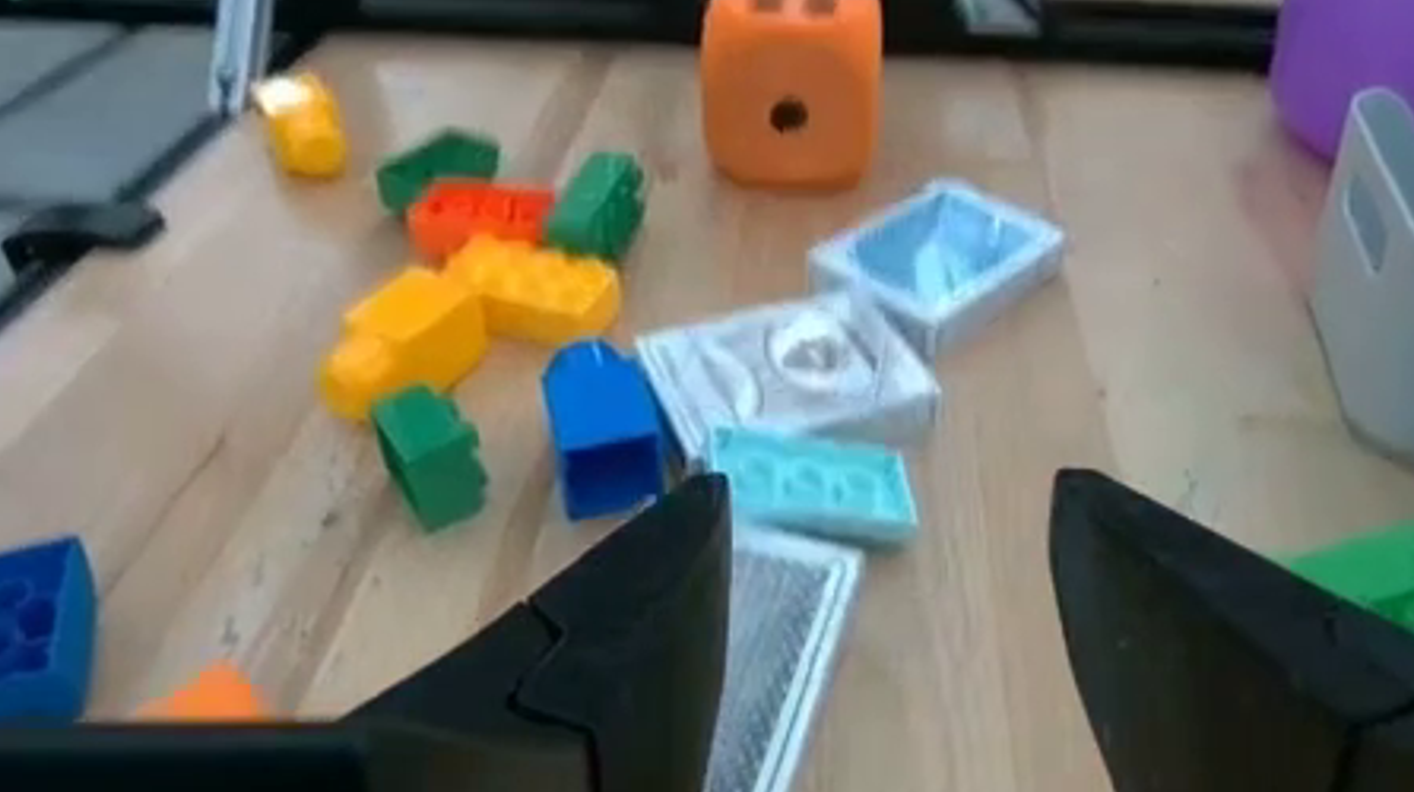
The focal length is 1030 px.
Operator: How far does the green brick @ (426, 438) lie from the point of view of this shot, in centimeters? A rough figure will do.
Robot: 31 cm
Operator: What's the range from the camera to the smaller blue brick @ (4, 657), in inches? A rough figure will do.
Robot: 10 in
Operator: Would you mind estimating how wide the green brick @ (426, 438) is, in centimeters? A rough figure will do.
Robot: 3 cm
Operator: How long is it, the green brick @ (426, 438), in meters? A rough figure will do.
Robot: 0.04 m
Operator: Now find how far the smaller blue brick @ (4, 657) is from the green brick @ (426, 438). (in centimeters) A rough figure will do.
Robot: 11 cm
